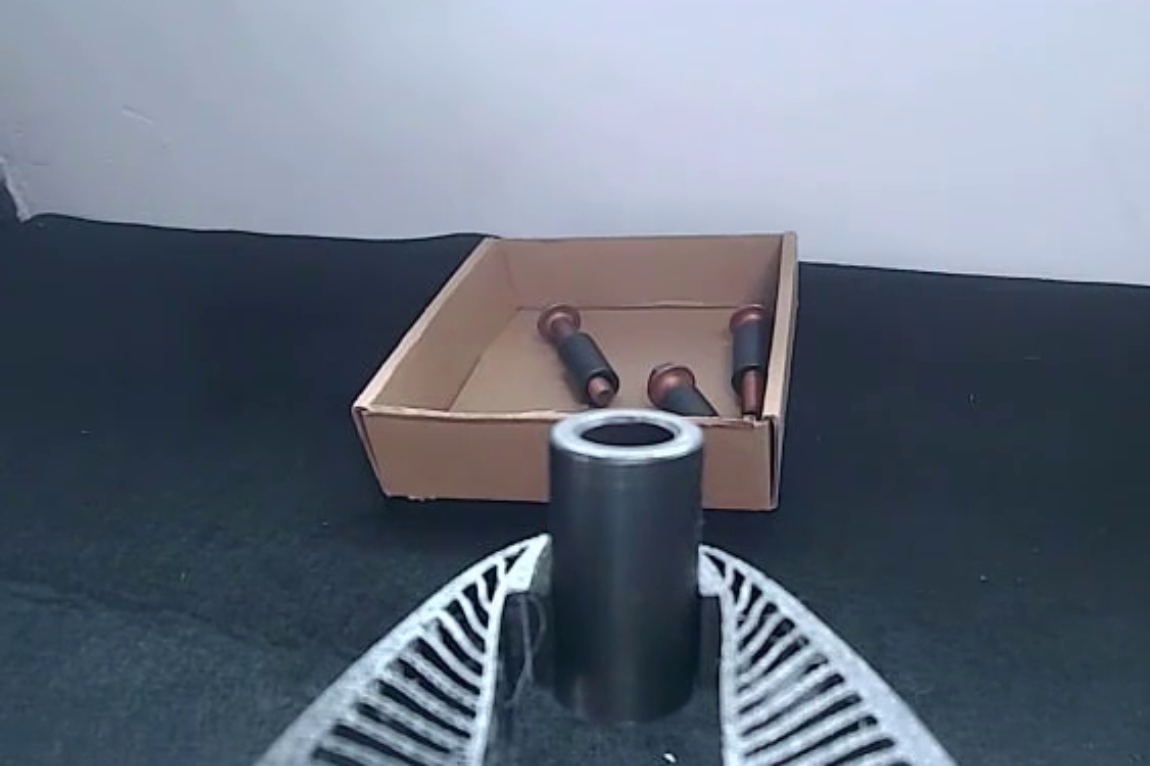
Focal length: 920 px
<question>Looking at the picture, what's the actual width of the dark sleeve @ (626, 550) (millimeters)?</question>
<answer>19</answer>
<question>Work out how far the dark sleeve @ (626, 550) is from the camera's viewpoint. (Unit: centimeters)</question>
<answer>11.6</answer>
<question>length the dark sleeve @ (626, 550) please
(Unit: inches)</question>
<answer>1.6</answer>
